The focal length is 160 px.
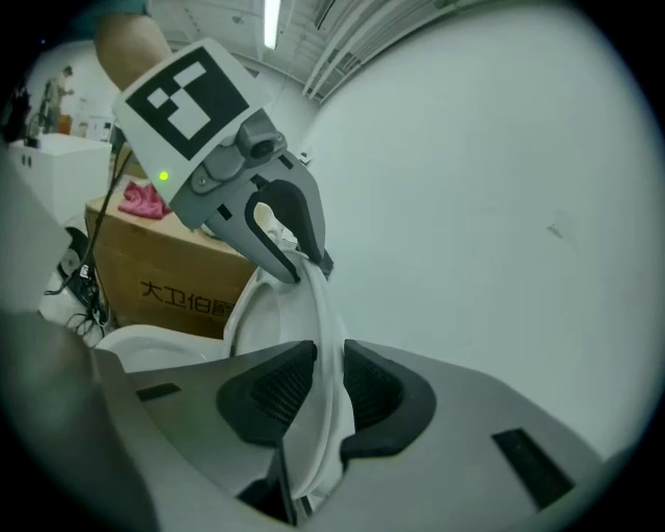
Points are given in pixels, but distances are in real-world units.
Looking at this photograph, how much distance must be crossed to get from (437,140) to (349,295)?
47.3 cm

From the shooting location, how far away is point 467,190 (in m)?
0.227

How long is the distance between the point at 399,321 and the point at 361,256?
0.674ft

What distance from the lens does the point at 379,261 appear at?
0.370 m

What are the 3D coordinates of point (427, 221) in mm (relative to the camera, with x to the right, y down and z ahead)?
(200, -86, 289)

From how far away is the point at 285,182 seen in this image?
0.425 feet

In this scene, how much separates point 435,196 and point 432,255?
130 millimetres

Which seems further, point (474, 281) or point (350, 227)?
point (350, 227)

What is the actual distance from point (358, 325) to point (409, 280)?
163 mm

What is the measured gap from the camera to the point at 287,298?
0.159 metres

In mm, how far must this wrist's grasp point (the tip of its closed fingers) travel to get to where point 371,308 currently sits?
268

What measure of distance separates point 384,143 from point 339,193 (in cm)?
27.1

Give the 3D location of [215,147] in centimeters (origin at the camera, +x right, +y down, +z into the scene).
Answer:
(-7.7, -7.8, 7.7)

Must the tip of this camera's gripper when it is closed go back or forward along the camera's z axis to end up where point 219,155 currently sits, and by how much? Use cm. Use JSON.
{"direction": "back", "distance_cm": 2.4}

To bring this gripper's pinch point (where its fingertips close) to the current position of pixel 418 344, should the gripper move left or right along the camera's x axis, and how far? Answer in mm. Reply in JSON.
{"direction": "right", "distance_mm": 159}

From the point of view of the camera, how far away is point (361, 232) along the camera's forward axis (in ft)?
1.501

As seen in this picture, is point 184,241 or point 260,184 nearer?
point 260,184

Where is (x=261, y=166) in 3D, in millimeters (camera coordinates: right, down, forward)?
(-56, -79, 111)

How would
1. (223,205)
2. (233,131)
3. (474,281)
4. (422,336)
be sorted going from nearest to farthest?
1. (233,131)
2. (223,205)
3. (474,281)
4. (422,336)

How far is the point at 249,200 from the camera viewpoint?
11.3cm

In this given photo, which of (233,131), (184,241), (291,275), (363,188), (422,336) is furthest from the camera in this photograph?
(363,188)

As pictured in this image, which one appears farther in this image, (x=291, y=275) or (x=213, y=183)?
(x=291, y=275)

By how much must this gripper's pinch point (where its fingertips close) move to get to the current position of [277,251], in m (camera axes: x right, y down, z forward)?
(-0.040, -0.063, 0.031)

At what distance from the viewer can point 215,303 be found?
438 millimetres

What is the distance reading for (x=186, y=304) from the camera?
403 mm

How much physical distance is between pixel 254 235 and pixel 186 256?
38.7cm

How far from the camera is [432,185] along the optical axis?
29.2 centimetres
